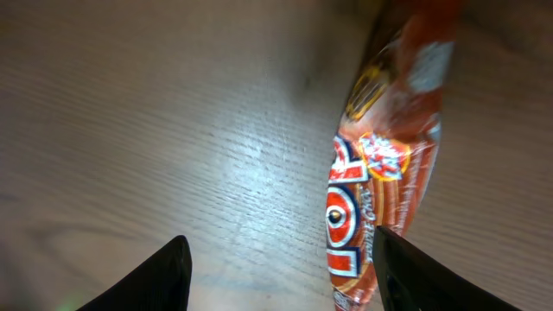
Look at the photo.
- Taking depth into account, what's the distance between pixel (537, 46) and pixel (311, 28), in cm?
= 10.3
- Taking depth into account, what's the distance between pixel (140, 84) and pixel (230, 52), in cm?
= 6.1
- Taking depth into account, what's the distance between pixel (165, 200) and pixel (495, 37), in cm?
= 20.9
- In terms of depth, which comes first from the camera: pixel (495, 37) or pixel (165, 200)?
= pixel (495, 37)
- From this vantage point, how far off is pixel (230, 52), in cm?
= 15.3
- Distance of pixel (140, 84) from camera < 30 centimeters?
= yep
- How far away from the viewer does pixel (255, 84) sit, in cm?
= 15.7
